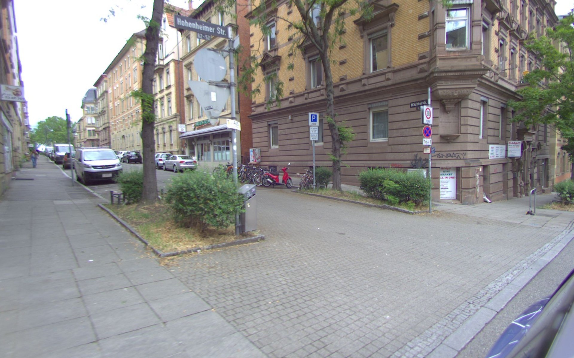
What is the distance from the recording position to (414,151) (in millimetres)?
14131

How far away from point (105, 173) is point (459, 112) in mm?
17831

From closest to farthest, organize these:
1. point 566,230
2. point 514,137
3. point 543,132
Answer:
point 566,230, point 514,137, point 543,132

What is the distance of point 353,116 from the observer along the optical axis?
16.6 meters

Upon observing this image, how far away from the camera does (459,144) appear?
1331cm

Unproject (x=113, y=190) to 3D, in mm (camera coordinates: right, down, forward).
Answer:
(-5048, 429, 8807)

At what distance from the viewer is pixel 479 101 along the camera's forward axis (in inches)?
545

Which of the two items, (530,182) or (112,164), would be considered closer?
(112,164)

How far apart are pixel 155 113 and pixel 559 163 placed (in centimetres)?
3606

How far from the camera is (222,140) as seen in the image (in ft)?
108

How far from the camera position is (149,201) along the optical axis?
7.91m

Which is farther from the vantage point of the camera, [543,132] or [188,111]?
[188,111]

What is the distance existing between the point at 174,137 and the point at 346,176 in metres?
27.5

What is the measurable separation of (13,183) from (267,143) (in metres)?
14.8

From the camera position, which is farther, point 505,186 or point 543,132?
point 543,132

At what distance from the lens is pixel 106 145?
1951cm

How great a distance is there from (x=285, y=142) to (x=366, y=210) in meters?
12.2

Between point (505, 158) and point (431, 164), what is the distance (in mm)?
6441

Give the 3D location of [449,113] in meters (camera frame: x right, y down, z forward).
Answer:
(7.54, -2.72, 13.48)

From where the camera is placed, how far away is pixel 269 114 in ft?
73.3

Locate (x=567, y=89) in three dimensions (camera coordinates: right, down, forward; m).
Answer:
(13.38, -3.92, 13.95)

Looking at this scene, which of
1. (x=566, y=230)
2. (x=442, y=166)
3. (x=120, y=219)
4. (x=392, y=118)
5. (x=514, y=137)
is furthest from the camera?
(x=514, y=137)

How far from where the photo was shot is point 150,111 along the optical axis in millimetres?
7943
